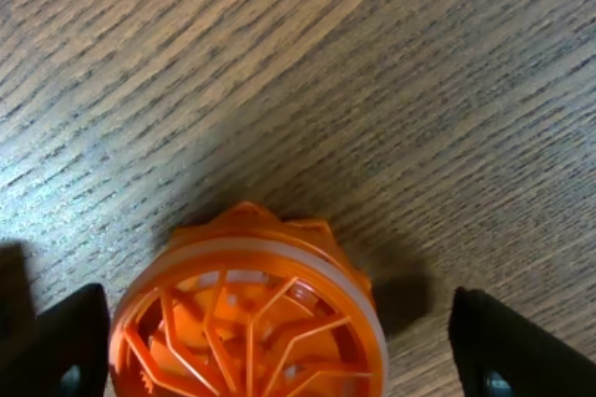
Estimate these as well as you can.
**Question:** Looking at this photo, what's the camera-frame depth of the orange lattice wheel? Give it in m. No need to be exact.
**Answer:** approximately 0.08 m

